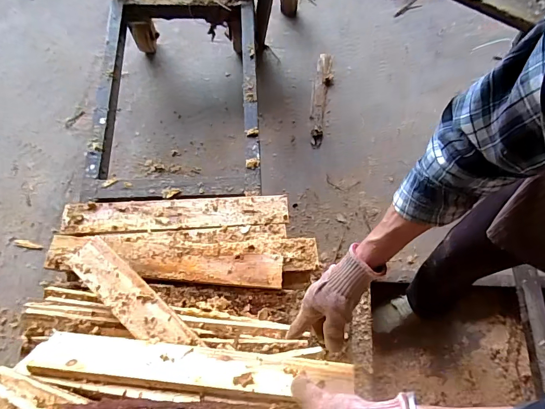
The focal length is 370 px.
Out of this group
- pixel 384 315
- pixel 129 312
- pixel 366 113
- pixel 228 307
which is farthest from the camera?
pixel 366 113

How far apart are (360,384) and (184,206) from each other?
58.3cm

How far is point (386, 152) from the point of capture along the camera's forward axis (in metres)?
1.205

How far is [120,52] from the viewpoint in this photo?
1.195 meters

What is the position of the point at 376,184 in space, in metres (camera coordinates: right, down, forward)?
(0.333, -0.063, 1.155)

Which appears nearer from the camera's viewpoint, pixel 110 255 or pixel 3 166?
pixel 110 255

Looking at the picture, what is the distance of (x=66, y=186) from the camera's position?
1.161 meters

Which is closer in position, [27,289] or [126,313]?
[126,313]

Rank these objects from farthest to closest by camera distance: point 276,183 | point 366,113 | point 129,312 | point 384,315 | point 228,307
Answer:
point 366,113 > point 276,183 > point 384,315 > point 228,307 > point 129,312

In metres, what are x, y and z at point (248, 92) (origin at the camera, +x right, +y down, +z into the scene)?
(-0.063, -0.316, 1.074)

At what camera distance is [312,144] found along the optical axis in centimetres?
124.0

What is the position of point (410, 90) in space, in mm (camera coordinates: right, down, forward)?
(510, -416, 1337)

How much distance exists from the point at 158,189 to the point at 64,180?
42.6 cm

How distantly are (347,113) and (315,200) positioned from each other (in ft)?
1.206

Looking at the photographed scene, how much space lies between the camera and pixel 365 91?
1346mm

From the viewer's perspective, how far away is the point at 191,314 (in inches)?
28.71

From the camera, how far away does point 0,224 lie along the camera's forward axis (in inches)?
44.08

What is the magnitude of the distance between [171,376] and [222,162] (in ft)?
2.487

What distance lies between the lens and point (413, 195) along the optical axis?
0.412 meters

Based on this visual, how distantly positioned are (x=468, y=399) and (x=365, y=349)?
32.4 centimetres

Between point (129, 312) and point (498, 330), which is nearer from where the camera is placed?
point (129, 312)

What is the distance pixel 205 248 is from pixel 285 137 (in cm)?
57.5

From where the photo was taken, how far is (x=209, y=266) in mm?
779
